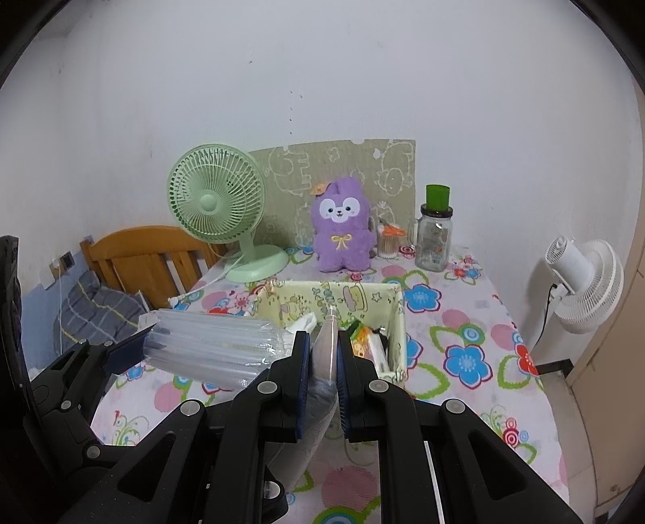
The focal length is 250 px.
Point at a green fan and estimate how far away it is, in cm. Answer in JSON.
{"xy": [216, 184], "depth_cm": 40.3}
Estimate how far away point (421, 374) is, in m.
0.299
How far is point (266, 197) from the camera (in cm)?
63.7
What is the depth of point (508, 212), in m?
0.525
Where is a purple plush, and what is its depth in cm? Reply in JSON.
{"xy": [343, 241], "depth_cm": 52.4}
